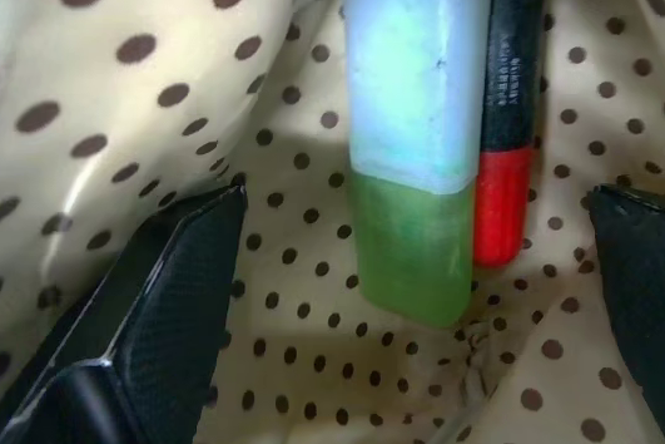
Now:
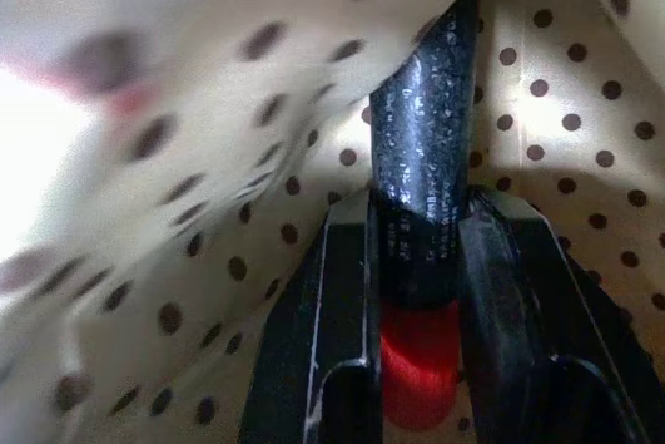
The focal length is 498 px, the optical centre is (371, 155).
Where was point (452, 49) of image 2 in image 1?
moved
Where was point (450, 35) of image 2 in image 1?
moved
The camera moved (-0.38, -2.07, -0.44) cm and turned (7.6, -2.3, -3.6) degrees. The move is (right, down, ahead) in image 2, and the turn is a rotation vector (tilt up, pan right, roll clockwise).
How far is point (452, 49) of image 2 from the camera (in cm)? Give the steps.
Same point in image 1: it moved, so can't triangulate
Depth ~ 7.7 cm
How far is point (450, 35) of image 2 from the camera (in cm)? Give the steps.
Same point in image 1: it moved, so can't triangulate
Depth ~ 7.6 cm
